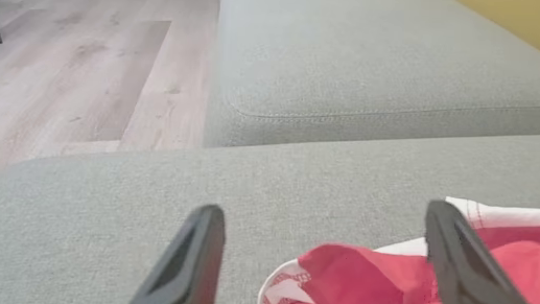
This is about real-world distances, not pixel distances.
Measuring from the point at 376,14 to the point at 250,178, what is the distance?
630 mm

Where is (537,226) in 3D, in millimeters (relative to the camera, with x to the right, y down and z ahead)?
(140, 39, 253)

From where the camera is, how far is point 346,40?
806mm

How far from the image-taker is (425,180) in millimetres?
405

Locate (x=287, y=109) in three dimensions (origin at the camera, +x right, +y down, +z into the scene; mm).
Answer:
(24, -54, 655)

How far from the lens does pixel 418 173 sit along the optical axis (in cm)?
41.7

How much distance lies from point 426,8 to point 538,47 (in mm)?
225

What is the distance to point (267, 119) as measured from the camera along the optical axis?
0.652 m

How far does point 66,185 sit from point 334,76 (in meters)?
0.385

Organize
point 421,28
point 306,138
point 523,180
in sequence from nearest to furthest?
point 523,180, point 306,138, point 421,28

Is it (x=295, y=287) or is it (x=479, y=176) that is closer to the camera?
(x=295, y=287)

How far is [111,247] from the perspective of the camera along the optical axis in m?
0.355

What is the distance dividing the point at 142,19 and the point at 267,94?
1.972m

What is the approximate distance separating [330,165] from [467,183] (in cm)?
11.6

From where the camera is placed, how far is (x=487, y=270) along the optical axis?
0.268ft

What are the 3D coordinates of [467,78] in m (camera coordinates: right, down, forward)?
(0.274, -0.102, 0.688)

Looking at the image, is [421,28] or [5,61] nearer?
[421,28]

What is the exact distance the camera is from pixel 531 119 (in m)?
0.654

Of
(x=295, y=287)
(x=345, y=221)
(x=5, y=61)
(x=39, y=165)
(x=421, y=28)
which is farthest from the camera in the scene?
(x=5, y=61)

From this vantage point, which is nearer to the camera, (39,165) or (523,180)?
(523,180)

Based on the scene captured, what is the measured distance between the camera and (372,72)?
0.703m

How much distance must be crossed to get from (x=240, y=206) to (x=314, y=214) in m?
0.057

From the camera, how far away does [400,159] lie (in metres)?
0.448
